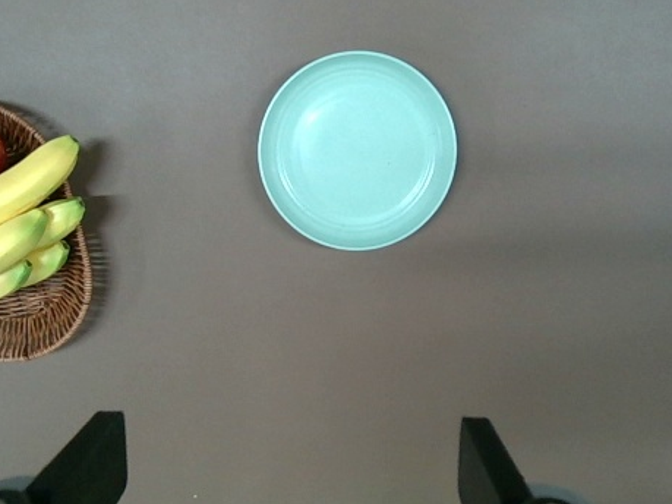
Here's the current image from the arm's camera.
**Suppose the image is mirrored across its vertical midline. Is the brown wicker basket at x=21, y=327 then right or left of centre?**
right

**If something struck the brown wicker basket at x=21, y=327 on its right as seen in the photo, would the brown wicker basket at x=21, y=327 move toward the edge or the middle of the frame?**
the edge

